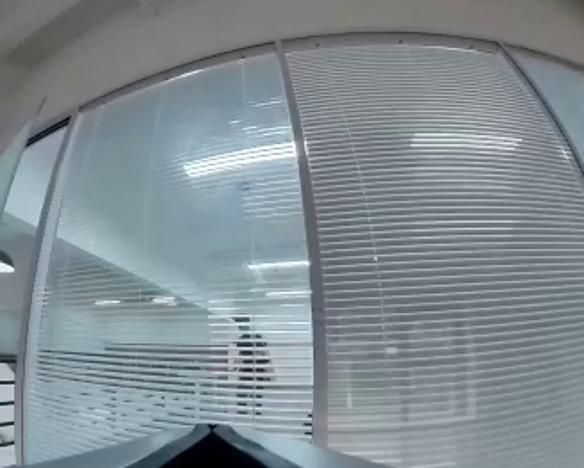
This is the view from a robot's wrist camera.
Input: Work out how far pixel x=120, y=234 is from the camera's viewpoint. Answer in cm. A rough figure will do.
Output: 78 cm.
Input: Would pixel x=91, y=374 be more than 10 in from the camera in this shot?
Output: yes
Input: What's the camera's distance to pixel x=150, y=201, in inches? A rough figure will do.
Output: The depth is 33 in.
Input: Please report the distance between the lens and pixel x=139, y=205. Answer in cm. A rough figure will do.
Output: Around 83 cm.
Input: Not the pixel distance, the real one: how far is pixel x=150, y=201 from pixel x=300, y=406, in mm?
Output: Roughly 776 mm.
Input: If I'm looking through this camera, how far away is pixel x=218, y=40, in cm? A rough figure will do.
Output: Maybe 112 cm.
